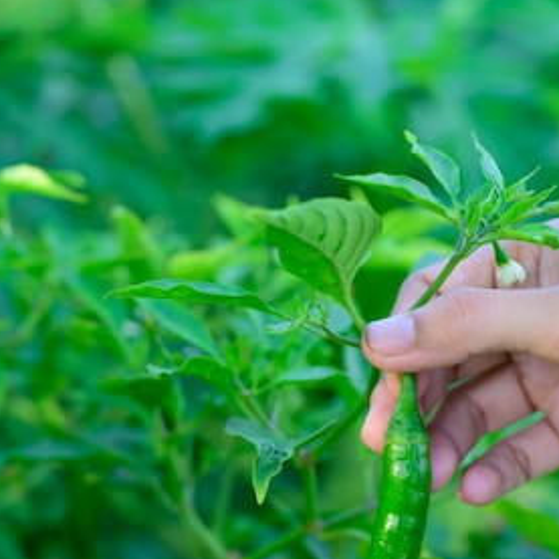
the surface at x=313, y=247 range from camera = 647 mm.
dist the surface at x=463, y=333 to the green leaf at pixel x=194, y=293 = 85 mm.
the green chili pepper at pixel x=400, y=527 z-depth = 666 mm.
